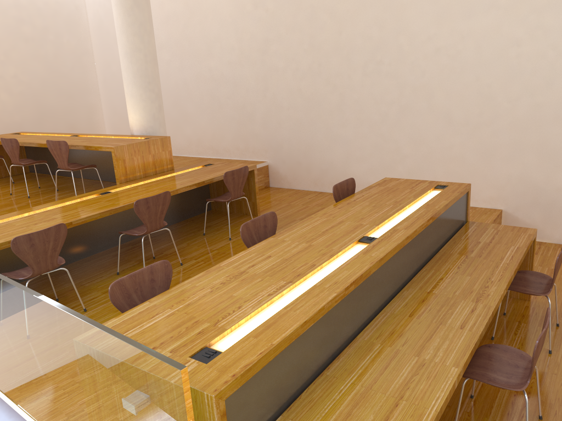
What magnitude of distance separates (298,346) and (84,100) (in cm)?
782

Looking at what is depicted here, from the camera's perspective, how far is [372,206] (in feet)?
11.7

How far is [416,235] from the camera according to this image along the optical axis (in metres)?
3.06

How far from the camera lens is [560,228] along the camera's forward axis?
5053 millimetres

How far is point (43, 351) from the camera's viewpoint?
6.96 feet

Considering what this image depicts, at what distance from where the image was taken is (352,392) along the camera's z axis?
2.04 metres

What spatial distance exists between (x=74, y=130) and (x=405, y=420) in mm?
8037

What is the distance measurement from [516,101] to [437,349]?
11.9ft

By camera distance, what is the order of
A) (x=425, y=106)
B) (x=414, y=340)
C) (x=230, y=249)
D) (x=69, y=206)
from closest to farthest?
(x=414, y=340) < (x=69, y=206) < (x=230, y=249) < (x=425, y=106)

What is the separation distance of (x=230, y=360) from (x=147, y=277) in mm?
876

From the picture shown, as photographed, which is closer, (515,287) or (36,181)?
(515,287)

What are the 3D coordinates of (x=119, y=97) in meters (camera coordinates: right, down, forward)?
(-2.81, -1.97, 8.48)

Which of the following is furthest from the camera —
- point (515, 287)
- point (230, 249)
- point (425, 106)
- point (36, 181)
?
point (36, 181)

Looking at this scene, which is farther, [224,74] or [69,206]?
[224,74]

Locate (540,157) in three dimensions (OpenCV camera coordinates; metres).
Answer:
(2.66, -0.55, 4.99)

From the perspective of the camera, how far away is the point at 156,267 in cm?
250

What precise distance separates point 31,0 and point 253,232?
6.74 m

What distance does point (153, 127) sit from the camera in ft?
19.0

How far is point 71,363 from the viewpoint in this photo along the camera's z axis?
77.1 inches

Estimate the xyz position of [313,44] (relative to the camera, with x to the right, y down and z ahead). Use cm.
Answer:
(41, -209, 610)

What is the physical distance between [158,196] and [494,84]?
11.8 feet

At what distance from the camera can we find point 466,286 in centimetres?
292
